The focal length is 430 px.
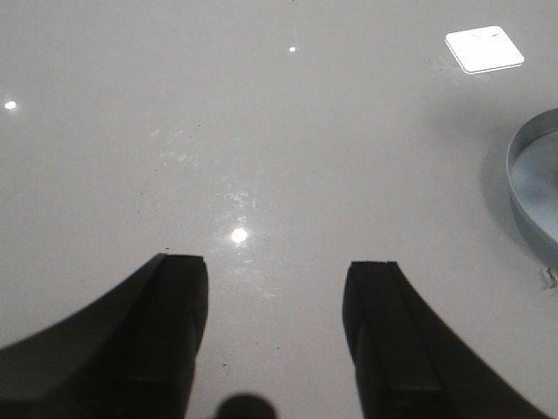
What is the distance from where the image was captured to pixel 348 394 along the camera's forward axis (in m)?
0.30

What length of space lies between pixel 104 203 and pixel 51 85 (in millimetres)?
212

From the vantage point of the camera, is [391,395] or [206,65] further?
[206,65]

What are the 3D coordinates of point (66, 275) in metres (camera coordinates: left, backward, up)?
(0.182, -0.369, -0.073)

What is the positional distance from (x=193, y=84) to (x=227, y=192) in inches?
6.66

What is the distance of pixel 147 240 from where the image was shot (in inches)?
15.06

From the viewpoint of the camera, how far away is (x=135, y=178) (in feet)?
1.40

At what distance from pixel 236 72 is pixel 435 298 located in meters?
0.34

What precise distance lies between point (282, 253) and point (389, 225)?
0.10 m

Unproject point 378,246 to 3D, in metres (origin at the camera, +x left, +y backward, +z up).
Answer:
(-0.083, -0.360, -0.047)

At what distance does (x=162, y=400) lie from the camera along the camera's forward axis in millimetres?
78

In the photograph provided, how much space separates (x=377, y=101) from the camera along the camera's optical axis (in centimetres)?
46.3

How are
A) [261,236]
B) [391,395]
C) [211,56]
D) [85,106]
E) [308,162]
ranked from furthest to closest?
1. [211,56]
2. [85,106]
3. [308,162]
4. [261,236]
5. [391,395]

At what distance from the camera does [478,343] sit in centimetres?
30.9

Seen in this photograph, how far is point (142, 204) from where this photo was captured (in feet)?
1.33

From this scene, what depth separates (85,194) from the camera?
420 millimetres

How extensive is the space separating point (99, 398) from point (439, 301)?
0.30 meters

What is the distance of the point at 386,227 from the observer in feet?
1.21

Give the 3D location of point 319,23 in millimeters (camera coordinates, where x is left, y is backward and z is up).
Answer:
(-52, -557, 216)

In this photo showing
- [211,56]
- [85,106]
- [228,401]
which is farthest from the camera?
[211,56]

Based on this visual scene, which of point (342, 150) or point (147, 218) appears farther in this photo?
point (342, 150)

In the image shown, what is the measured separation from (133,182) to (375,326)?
0.38 m

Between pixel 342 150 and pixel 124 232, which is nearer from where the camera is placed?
pixel 124 232
